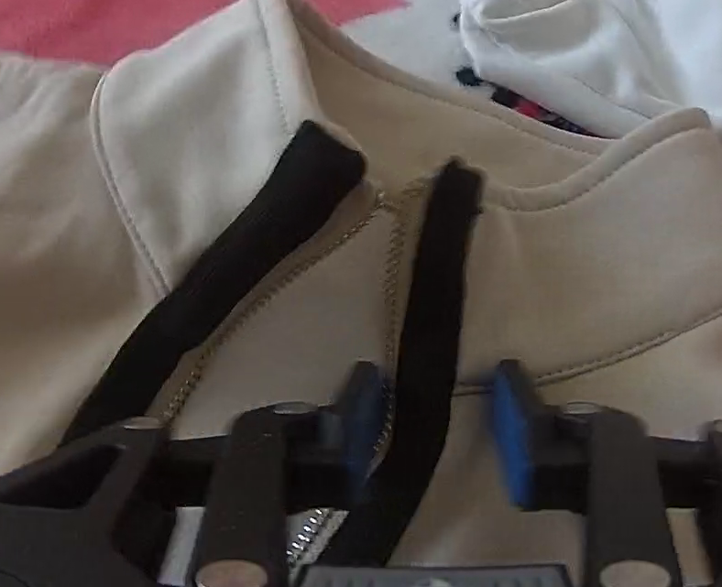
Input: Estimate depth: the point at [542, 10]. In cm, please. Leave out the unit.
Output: 22.3
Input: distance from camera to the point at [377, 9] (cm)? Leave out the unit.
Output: 25.4
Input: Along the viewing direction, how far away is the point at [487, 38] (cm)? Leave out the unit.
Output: 22.8
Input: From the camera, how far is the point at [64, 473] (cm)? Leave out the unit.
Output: 7.7
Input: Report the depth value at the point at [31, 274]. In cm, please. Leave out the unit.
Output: 15.9
